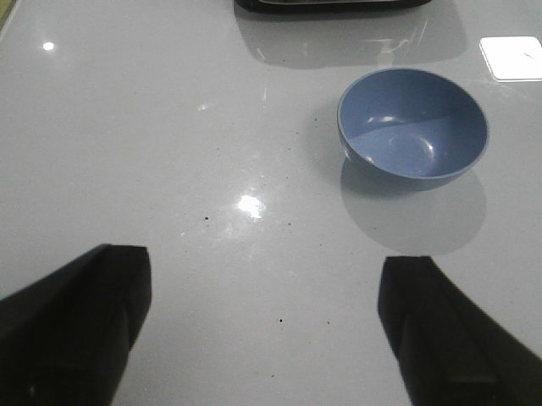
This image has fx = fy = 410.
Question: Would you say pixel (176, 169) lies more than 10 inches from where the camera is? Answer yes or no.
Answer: Yes

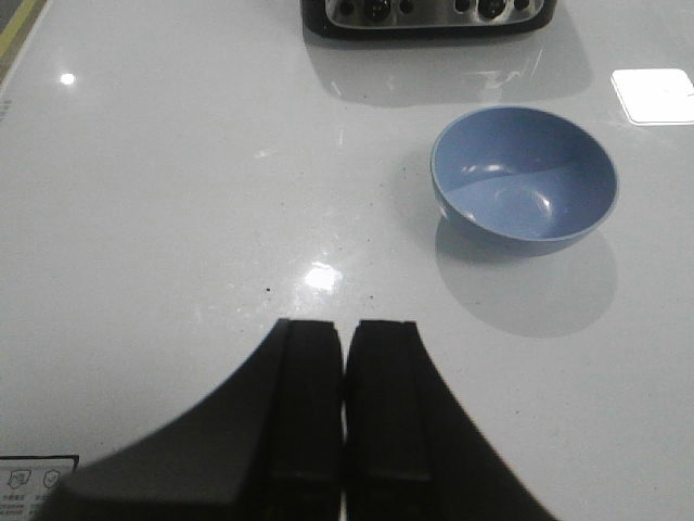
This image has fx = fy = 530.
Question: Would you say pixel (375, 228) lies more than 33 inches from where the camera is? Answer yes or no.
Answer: No

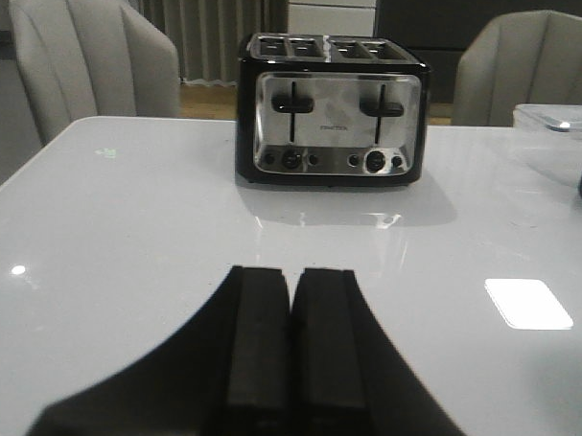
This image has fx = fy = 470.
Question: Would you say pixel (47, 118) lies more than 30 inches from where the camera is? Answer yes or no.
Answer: Yes

